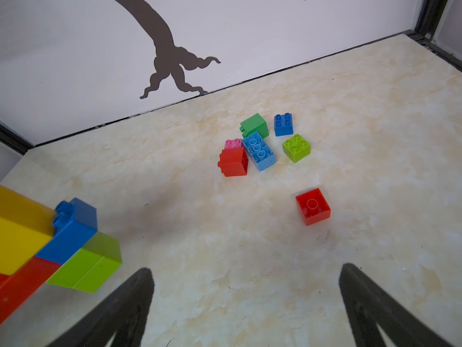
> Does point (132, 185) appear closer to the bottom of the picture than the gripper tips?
No
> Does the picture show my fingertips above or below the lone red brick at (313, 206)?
Below
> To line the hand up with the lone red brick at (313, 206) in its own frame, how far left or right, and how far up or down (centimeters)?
Right: 8.3 centimeters / down: 6.4 centimeters
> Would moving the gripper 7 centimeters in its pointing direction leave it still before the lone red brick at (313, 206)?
Yes
